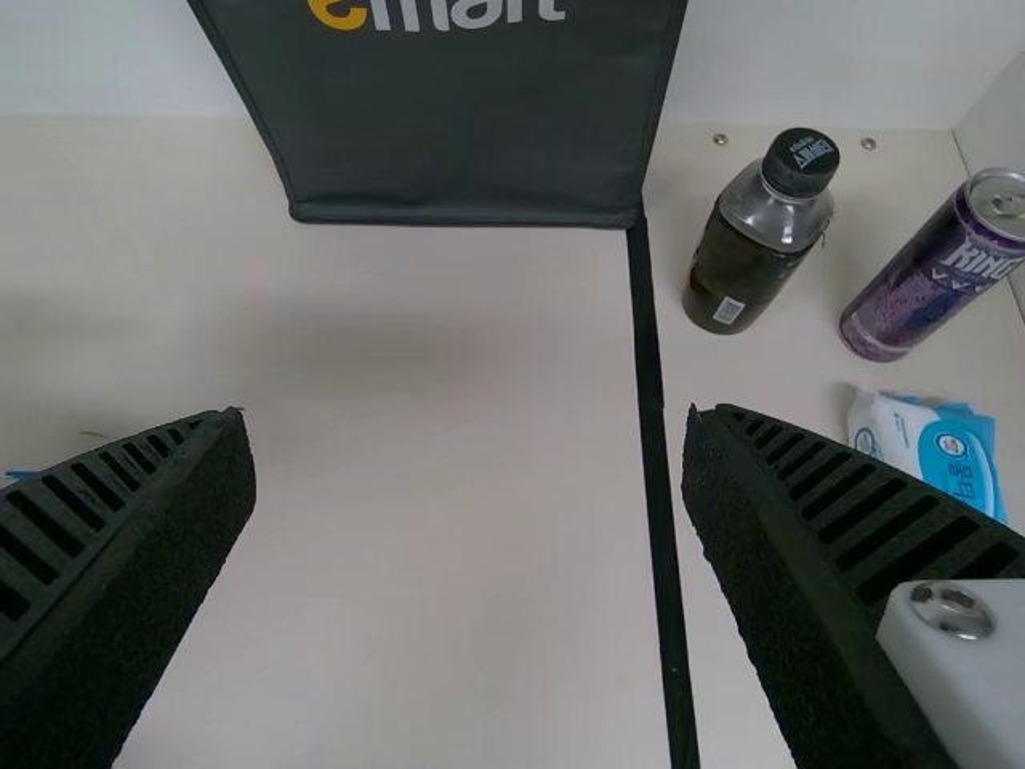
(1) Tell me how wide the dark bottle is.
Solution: Close to 6.9 centimetres.
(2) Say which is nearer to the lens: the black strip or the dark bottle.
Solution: The closer one is the dark bottle.
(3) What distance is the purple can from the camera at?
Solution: 39.8 centimetres from the camera.
